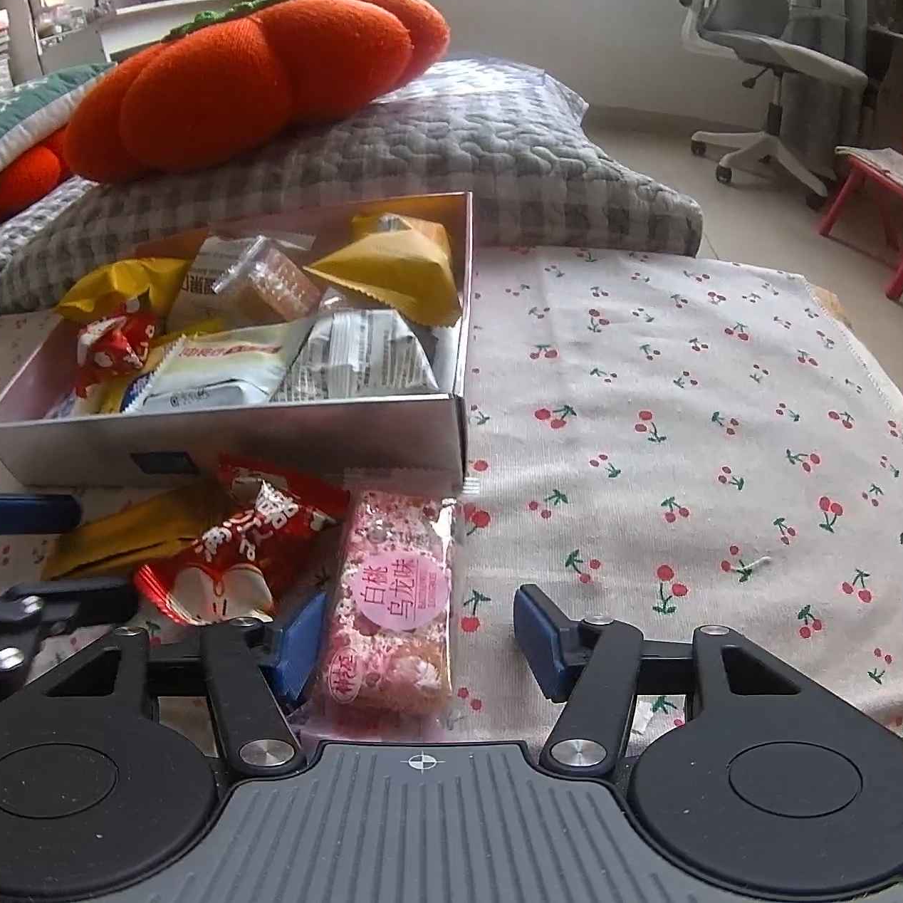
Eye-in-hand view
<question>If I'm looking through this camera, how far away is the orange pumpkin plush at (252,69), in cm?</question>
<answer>28.1 centimeters</answer>
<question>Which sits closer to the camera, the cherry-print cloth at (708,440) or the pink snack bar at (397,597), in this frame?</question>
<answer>the pink snack bar</answer>
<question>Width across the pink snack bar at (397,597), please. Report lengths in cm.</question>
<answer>2.8 centimeters</answer>
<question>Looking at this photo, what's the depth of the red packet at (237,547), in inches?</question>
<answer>6.4 inches</answer>
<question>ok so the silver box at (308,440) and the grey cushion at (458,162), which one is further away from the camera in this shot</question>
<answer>the grey cushion</answer>
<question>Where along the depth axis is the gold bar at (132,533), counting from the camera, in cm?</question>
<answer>19.4 centimeters</answer>
